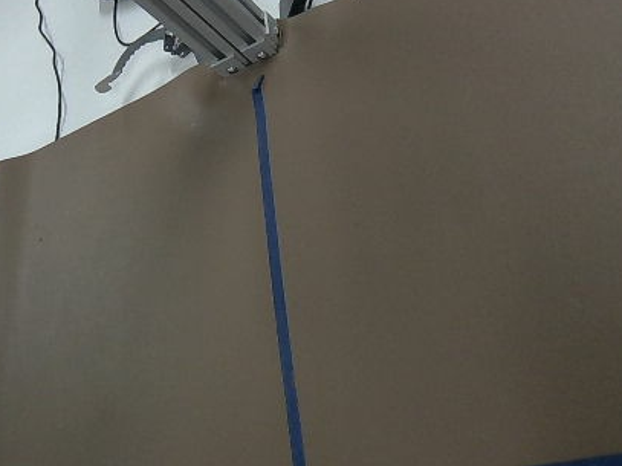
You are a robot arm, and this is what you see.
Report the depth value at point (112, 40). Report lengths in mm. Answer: 938 mm.
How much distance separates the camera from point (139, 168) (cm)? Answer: 67.1 cm.
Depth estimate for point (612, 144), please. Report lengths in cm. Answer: 45.9 cm.
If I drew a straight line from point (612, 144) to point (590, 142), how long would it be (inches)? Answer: 0.5 in.
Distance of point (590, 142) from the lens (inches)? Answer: 18.3 in.
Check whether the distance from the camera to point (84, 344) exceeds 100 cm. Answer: No.
